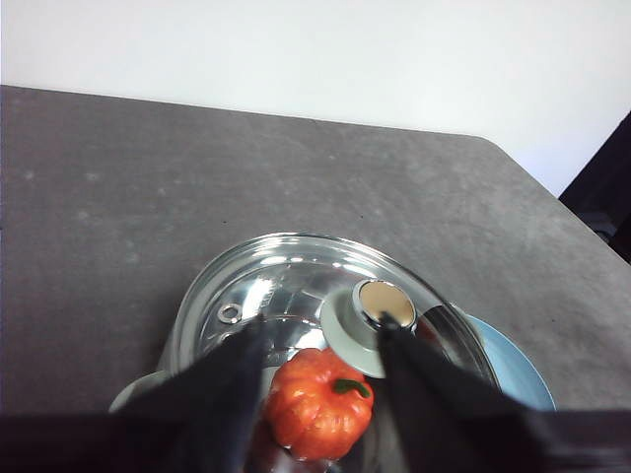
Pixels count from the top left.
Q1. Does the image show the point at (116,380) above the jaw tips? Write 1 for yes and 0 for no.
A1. 0

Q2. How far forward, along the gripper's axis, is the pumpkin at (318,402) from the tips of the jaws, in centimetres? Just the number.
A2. 13.5

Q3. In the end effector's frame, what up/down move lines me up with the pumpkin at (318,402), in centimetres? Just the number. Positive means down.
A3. 14.4

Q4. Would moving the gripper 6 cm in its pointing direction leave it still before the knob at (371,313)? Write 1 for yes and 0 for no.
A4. 1

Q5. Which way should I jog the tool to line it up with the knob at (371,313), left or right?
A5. right

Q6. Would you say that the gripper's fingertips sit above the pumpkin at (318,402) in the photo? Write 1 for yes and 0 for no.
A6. 1

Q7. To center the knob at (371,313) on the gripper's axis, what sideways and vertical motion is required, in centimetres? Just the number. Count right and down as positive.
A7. 2.9, 6.7

